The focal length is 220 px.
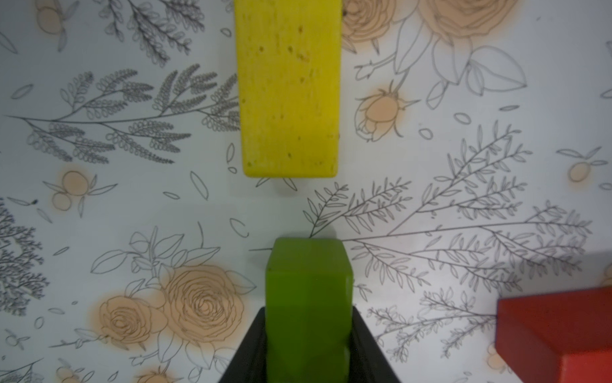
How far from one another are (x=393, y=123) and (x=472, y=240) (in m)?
0.063

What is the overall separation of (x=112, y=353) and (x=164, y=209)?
8.4 centimetres

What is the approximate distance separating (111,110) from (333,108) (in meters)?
0.094

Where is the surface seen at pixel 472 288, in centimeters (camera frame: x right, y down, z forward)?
(8.0, 4.4, 11.0)

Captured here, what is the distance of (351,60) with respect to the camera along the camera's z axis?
8.9 cm

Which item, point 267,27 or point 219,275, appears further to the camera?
point 219,275

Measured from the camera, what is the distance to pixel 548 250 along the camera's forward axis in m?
0.106

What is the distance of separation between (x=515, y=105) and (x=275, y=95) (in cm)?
9.9

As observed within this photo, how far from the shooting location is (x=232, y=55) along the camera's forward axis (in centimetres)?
8.9

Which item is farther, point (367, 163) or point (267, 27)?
point (367, 163)

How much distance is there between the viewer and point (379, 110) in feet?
0.305

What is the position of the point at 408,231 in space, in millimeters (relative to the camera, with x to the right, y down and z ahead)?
(47, 17, 104)

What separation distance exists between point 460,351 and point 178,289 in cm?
14.7

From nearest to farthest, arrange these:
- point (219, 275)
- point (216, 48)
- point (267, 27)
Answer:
point (267, 27), point (216, 48), point (219, 275)

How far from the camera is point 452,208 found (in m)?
0.102

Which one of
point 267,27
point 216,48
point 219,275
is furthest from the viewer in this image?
point 219,275

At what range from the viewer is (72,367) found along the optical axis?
0.121 meters

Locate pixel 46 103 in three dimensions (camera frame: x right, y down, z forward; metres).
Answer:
(-0.109, -0.035, 0.093)

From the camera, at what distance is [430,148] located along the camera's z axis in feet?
0.315

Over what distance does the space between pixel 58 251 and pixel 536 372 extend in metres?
0.220

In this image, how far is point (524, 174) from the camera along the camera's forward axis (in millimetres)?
98

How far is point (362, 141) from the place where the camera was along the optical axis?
0.314ft

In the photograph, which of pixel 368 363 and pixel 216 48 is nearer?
pixel 368 363
